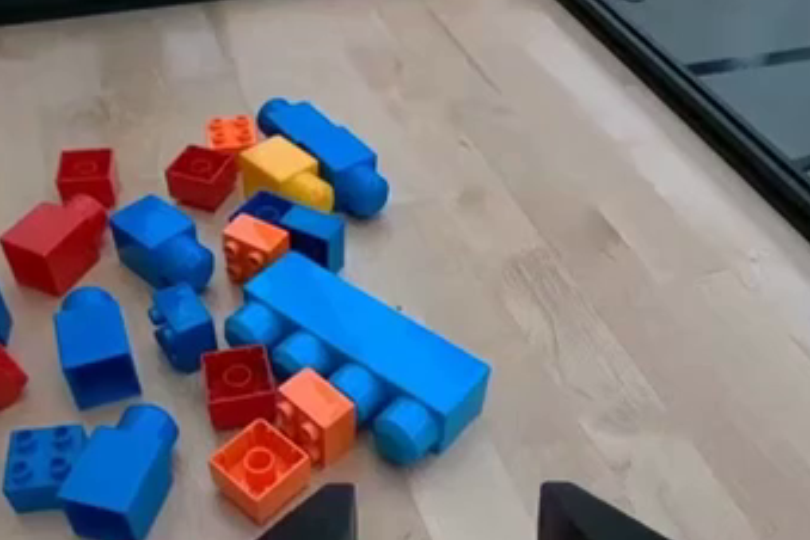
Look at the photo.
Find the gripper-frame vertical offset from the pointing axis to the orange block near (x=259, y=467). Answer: down 10.5 centimetres
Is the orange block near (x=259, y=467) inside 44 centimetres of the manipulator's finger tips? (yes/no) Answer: yes
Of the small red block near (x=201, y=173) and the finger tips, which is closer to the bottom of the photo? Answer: the finger tips
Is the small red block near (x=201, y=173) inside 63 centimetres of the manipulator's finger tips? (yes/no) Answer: yes
